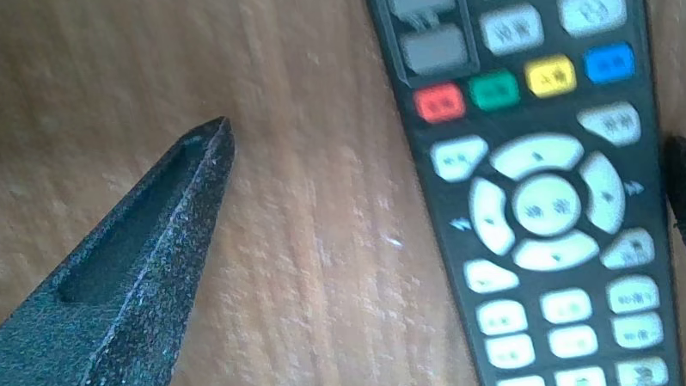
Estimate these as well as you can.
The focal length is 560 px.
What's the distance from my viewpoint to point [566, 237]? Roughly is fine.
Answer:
13 centimeters
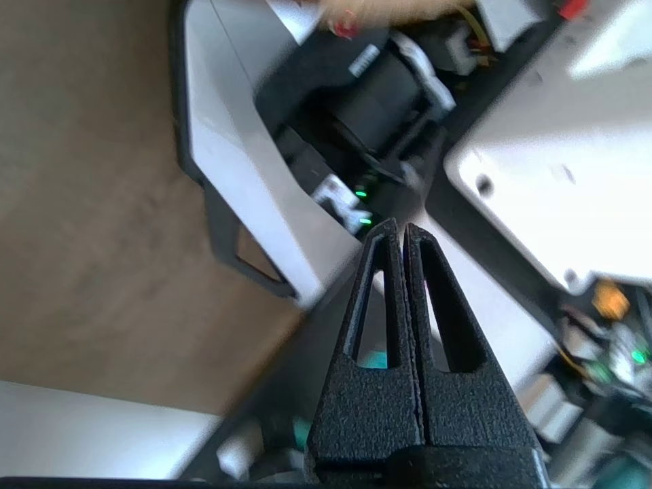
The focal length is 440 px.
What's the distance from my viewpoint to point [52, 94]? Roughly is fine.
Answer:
65 centimeters
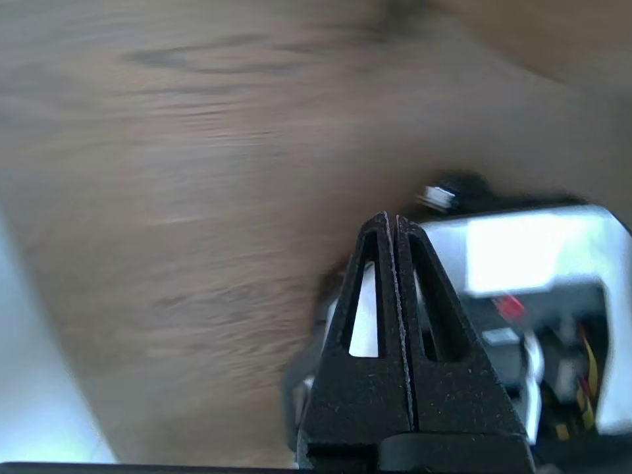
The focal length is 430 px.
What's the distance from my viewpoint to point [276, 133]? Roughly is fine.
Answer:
73 centimeters
